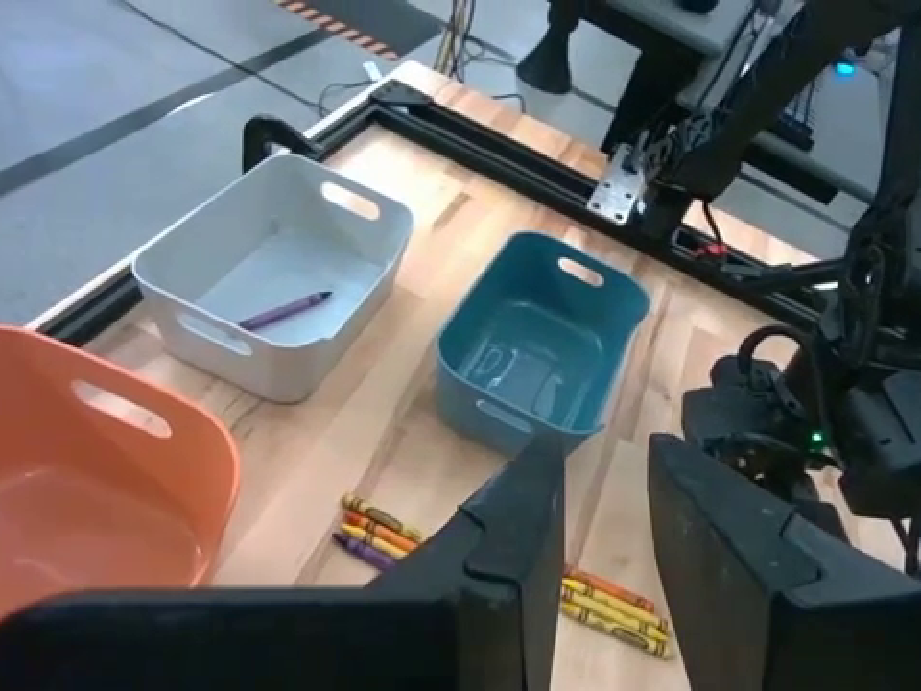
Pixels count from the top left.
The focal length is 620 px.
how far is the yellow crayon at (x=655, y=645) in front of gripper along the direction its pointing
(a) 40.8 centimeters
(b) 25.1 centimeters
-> b
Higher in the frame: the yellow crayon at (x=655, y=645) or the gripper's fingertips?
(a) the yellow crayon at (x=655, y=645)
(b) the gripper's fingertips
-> b
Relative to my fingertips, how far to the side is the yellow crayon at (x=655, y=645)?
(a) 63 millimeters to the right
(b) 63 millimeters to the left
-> a
